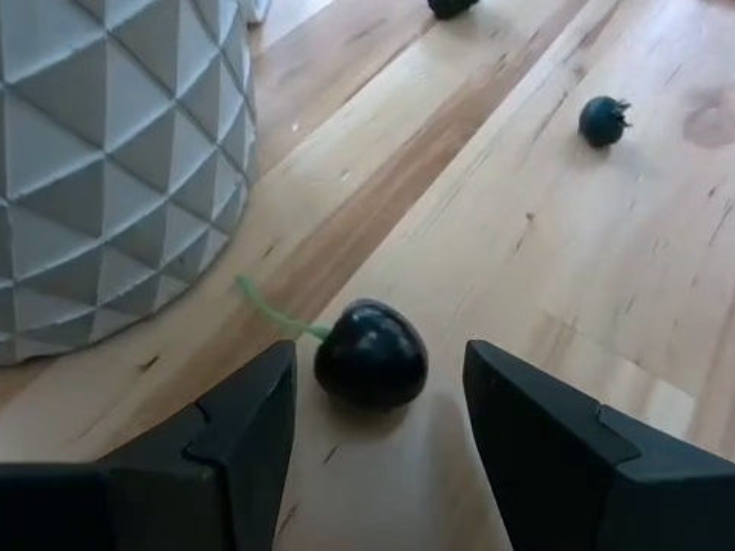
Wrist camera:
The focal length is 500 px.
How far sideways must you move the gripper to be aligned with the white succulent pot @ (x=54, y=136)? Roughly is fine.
left by 6 cm
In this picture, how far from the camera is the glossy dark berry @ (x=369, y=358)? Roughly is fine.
11 cm
